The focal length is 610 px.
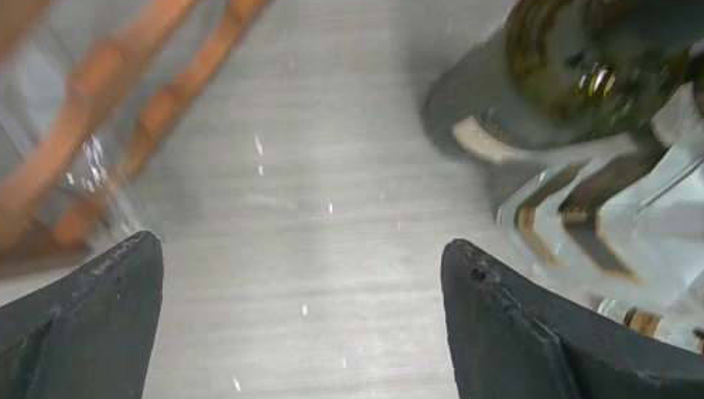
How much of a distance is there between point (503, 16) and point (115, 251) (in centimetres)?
38.7

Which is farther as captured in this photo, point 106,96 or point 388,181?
point 388,181

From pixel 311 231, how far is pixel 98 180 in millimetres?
148

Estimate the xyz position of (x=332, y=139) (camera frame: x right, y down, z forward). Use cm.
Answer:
(-1.4, -4.3, 43.6)

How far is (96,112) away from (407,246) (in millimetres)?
234

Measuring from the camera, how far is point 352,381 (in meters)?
0.435

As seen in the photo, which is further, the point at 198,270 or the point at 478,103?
the point at 198,270

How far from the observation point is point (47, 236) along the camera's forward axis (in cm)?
36.0

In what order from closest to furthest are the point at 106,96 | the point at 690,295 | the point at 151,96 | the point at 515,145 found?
the point at 690,295 < the point at 106,96 < the point at 515,145 < the point at 151,96

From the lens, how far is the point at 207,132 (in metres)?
0.428

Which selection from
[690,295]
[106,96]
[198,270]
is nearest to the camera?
[690,295]

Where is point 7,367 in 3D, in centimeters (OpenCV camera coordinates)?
(-4.2, 2.1, 7.3)

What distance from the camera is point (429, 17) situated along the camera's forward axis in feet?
1.449

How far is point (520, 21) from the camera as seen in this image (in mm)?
255

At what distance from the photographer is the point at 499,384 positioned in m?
0.104

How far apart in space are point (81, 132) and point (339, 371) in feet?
0.801

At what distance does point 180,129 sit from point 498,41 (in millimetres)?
244

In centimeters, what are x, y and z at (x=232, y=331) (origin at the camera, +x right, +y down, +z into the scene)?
(-8.4, 9.2, 42.8)

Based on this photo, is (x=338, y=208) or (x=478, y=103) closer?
(x=478, y=103)

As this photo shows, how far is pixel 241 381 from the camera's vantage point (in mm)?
428

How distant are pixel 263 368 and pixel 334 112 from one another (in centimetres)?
18.7

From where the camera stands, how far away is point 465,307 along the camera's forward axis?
0.125 metres

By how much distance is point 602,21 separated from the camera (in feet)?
0.738
